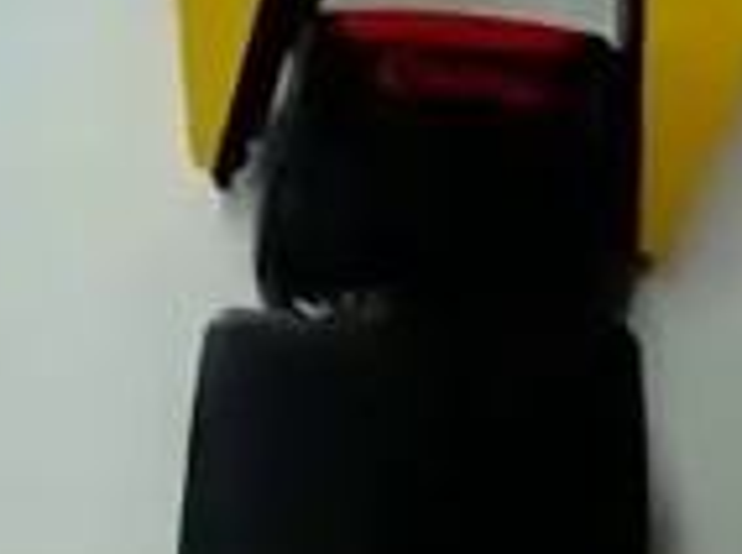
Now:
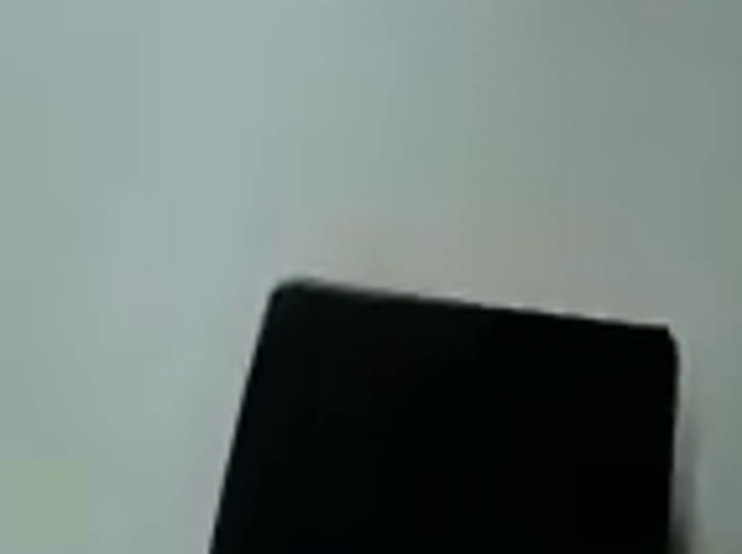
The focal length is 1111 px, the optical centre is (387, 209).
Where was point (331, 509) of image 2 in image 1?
out of view
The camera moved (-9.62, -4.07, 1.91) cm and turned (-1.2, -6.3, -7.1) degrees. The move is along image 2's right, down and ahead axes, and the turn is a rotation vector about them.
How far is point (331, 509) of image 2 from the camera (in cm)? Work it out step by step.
In image 1: out of view, so can't triangulate
Depth by eye ~ 11.7 cm
